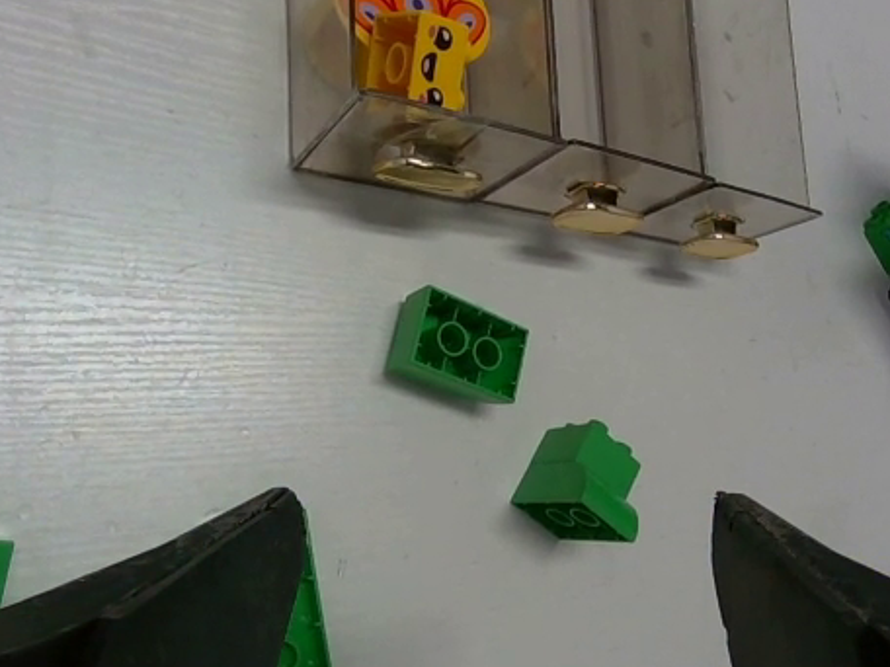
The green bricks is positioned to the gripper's left.
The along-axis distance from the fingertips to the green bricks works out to 12.8 cm.
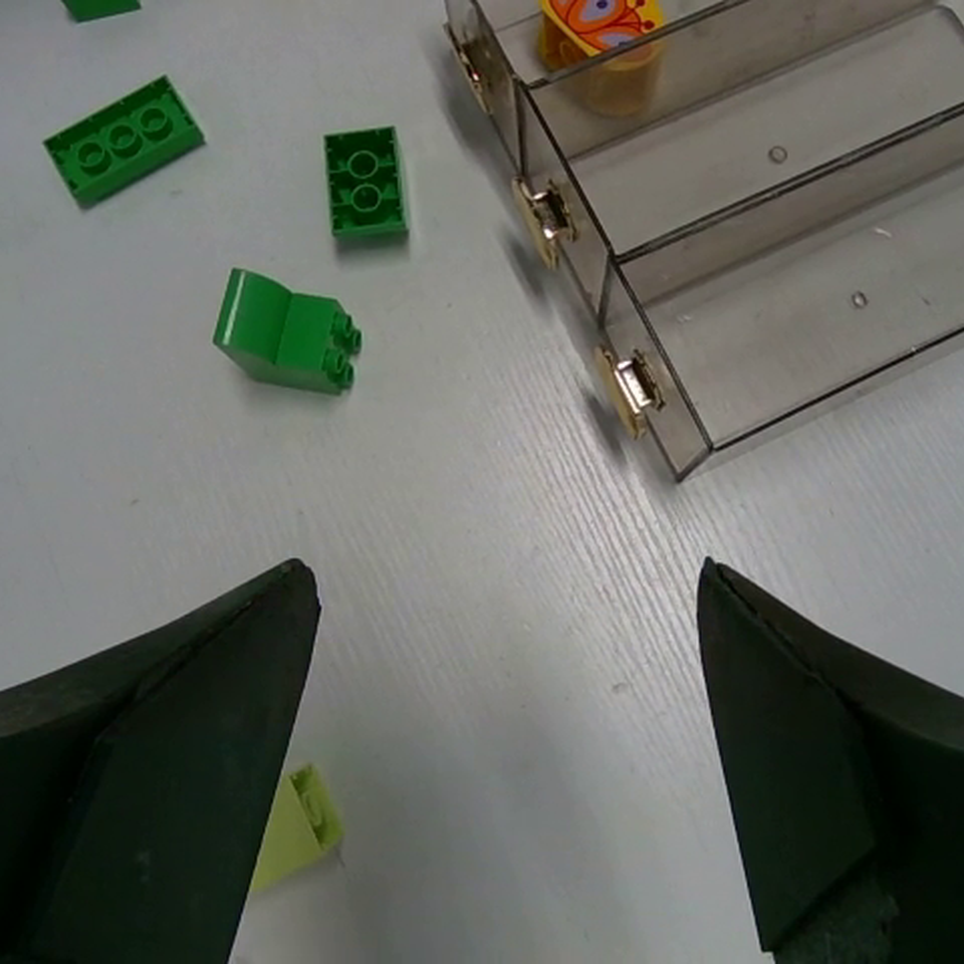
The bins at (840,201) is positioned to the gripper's right.
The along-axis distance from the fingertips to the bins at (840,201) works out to 22.6 cm.
